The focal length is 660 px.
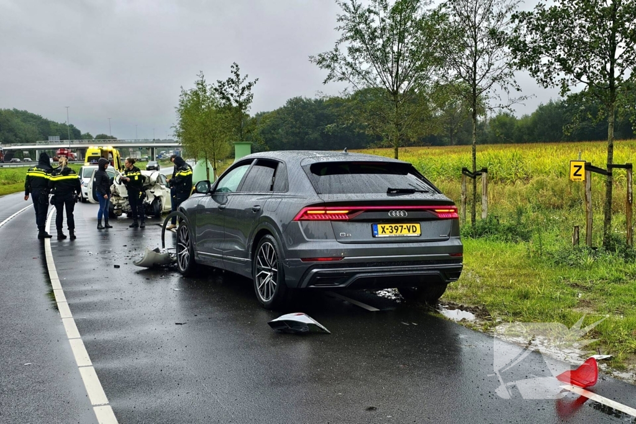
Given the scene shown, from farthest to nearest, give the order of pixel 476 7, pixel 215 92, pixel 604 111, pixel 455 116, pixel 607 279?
1. pixel 215 92
2. pixel 455 116
3. pixel 476 7
4. pixel 604 111
5. pixel 607 279

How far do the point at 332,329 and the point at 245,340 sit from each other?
92 cm

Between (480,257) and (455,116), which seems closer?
(480,257)

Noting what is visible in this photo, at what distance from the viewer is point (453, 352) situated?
557 centimetres

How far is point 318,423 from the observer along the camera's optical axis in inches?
156

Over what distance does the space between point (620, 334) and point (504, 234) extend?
21.9 ft

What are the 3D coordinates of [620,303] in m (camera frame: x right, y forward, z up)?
(3.25, 7.08, -0.99)

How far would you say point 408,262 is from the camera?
6520 mm

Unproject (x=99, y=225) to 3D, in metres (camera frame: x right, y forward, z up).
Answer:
(-5.89, 17.70, -0.37)

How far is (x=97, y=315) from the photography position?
7082 mm

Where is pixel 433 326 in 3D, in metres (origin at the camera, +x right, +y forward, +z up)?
(1.14, 6.48, -1.13)

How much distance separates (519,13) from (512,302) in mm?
5452

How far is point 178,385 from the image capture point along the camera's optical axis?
4.70m

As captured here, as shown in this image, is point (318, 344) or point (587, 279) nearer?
point (318, 344)

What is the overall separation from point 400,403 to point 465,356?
4.37 ft

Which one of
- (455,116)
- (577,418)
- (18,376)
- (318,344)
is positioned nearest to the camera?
(577,418)

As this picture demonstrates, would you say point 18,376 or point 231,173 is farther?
point 231,173

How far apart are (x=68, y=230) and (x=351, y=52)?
27.2 feet

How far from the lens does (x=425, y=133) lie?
57.7 feet

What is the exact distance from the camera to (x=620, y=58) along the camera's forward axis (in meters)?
9.49

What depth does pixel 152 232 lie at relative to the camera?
1648 centimetres

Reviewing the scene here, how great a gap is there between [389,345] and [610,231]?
571 centimetres

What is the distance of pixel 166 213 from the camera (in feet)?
75.2
